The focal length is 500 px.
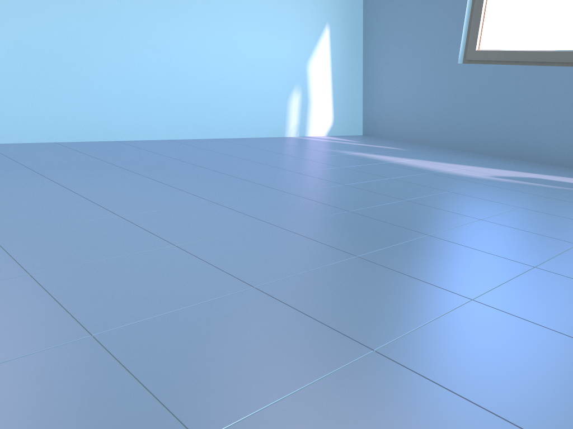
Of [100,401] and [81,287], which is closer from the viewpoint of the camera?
[100,401]

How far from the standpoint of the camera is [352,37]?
4.71m

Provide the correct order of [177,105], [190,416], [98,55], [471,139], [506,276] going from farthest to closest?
[471,139] > [177,105] > [98,55] > [506,276] > [190,416]

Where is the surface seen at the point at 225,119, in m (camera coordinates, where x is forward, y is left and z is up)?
(3.88, 0.48, 0.74)

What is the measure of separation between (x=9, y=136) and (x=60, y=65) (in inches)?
20.9

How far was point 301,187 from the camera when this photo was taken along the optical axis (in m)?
2.32

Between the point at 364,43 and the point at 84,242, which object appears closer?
the point at 84,242

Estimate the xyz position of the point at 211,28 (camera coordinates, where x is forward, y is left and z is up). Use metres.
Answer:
(3.63, 0.55, 1.36)

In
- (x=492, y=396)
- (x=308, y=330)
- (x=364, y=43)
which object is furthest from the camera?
(x=364, y=43)

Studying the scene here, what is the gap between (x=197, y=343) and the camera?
0.91 metres

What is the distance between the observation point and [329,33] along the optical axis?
448 centimetres

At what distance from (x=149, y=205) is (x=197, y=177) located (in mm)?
571

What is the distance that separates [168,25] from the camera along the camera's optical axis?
340 centimetres

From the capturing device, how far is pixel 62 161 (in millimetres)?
2518

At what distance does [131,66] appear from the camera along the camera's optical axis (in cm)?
331

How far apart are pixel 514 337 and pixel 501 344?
0.19ft

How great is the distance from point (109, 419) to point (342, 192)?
66.5 inches

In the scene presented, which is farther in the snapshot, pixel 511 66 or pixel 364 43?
pixel 364 43

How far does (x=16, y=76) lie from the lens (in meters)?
2.89

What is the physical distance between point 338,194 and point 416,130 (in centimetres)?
257

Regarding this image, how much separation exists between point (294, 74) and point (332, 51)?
0.54 meters

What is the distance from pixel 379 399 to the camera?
31.0 inches

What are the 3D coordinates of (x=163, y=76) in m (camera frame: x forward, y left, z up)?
(3.47, 0.86, 0.96)
